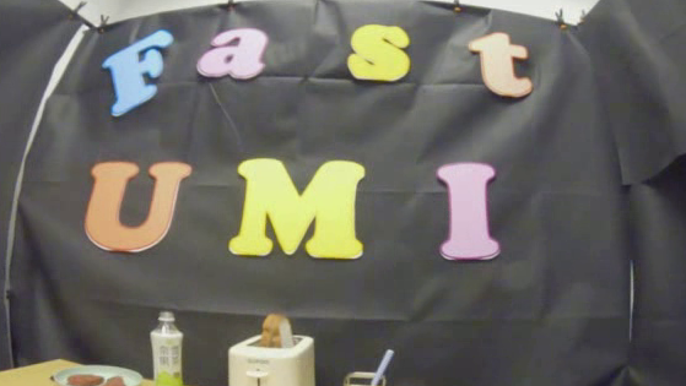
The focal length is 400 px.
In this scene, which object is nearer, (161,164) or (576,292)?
(576,292)

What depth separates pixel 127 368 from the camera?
76.7cm

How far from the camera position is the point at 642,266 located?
0.679m

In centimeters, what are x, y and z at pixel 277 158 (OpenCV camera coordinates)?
(-15.7, -9.9, 95.1)

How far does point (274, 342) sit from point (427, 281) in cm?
37.1

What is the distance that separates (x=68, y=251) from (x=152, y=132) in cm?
43.9

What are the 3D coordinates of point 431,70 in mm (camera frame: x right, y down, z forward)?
(229, -388, 1004)

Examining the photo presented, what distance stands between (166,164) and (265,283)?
447 millimetres

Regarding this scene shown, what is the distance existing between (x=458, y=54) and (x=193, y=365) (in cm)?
112.8

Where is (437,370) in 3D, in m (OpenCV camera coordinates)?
(0.201, 0.430, 0.745)

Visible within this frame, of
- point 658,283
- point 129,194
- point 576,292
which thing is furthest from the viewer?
point 129,194

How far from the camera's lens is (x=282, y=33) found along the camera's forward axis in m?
1.091

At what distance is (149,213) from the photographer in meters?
0.910

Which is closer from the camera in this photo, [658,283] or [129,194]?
[658,283]

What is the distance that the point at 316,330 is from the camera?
0.793m

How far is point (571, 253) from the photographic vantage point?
2.549ft

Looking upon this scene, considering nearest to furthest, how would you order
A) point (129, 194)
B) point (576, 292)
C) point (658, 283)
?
point (658, 283) < point (576, 292) < point (129, 194)

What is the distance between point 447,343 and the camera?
764 mm

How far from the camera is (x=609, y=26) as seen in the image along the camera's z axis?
779 millimetres

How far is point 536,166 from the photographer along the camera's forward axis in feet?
2.800

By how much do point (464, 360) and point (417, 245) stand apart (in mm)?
311

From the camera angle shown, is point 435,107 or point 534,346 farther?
point 435,107

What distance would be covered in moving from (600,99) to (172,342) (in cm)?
118.2
